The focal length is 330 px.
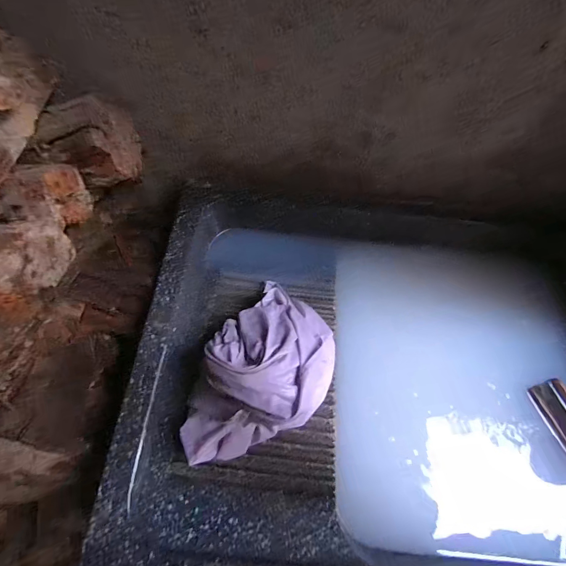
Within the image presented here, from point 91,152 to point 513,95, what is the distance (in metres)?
0.543

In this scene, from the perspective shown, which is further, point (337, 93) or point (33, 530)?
point (33, 530)

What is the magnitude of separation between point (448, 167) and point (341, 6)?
295mm

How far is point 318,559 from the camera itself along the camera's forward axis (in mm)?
376

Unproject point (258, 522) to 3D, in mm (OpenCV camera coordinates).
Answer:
(-31, 296, 400)

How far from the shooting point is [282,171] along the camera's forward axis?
0.592 metres

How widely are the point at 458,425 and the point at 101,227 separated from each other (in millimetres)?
742

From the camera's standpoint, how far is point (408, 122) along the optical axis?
0.474m

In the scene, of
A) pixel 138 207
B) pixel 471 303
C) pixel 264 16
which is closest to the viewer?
pixel 264 16

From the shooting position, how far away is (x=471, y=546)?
0.538 metres

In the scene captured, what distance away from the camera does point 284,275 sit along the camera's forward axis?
2.133 ft

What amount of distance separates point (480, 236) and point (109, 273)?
0.638m

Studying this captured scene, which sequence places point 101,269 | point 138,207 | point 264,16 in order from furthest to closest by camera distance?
1. point 138,207
2. point 101,269
3. point 264,16

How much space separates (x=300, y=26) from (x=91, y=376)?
56.5cm

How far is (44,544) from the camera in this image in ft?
2.317

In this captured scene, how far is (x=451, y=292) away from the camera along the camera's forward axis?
652 mm

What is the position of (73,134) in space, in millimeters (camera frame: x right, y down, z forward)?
(-261, -184, 413)

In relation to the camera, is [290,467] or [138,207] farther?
[138,207]

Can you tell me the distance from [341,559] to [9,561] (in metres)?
0.751

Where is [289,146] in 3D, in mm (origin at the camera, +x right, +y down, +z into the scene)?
(10, -219, 536)

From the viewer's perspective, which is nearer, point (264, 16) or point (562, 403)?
point (264, 16)

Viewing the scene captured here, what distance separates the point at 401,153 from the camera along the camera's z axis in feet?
1.753

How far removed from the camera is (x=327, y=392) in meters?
0.497
